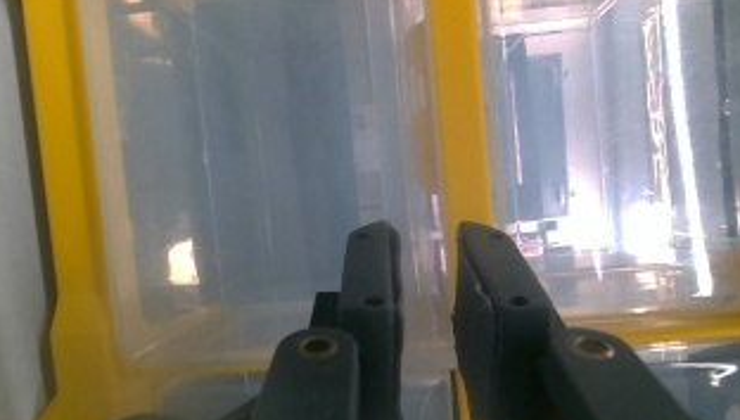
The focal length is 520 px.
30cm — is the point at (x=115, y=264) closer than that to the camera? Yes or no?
Yes.

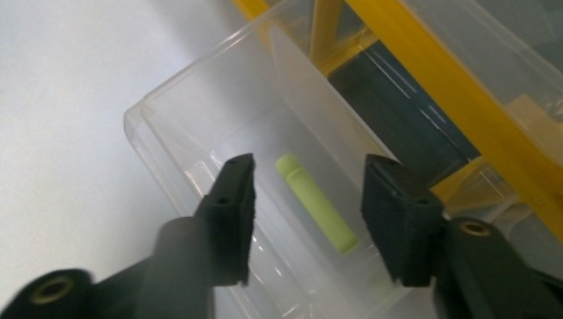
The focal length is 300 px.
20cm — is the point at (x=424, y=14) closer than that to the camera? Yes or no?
Yes.

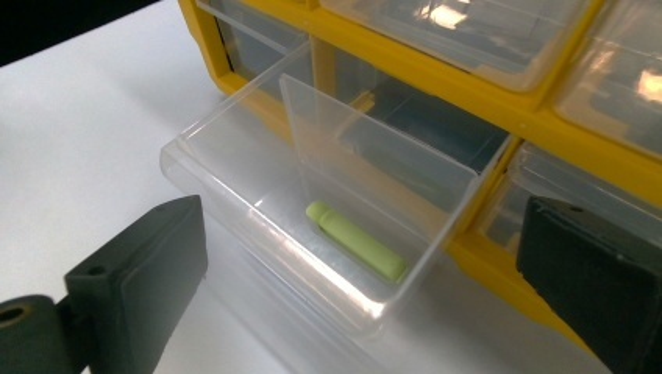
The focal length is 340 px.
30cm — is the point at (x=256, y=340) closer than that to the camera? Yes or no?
Yes.

